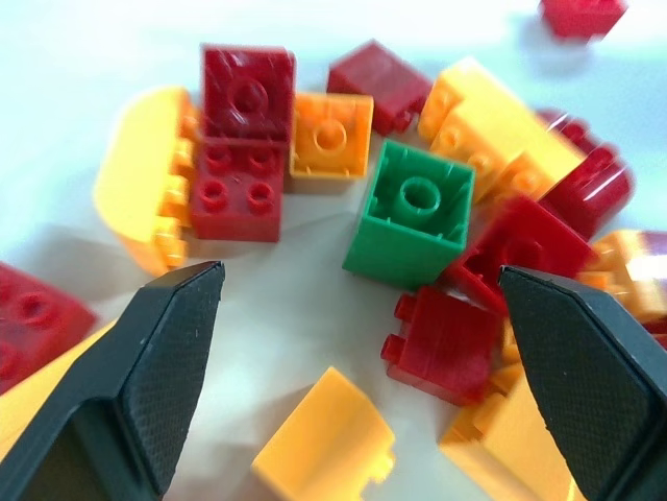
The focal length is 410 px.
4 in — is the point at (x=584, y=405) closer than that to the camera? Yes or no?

Yes

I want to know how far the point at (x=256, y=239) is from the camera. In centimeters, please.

14.4 cm

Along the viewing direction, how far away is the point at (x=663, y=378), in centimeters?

6.0 cm

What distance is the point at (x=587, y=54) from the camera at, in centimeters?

21.3 cm

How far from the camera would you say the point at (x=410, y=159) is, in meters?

0.127 m

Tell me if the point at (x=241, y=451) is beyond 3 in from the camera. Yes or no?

Yes

